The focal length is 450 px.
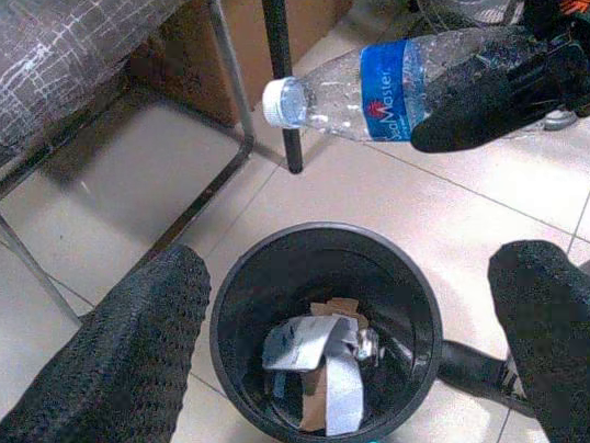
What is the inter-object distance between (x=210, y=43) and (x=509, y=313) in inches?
31.38

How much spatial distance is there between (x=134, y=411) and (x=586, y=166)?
1.035m

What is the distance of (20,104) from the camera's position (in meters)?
0.477

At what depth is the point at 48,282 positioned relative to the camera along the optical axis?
2.123 feet

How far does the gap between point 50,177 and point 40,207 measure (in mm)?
74

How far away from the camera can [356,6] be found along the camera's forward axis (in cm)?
117.7

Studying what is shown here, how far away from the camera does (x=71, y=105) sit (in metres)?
0.527

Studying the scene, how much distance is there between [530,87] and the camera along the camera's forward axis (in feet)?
0.606

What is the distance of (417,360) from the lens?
52.4 centimetres

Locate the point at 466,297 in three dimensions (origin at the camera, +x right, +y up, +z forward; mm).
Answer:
(299, -133, 764)

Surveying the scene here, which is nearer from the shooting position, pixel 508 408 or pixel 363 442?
pixel 363 442

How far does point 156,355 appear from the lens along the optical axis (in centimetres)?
7.6

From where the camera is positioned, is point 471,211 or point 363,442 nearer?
point 363,442

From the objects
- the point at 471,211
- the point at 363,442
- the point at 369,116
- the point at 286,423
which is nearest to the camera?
the point at 369,116

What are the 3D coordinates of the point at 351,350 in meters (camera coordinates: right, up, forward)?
(0.088, -0.202, 0.690)

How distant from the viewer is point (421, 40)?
0.224 metres

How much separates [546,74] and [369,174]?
0.726 meters

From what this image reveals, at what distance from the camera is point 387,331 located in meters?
0.669

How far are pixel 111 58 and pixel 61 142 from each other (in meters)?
0.526

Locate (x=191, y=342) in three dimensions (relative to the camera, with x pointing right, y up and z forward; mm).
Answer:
(-22, -26, 95)

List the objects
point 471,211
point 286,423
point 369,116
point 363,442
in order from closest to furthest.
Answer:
1. point 369,116
2. point 363,442
3. point 286,423
4. point 471,211

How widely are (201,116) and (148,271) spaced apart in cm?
96.4

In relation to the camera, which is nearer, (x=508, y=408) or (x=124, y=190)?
(x=508, y=408)
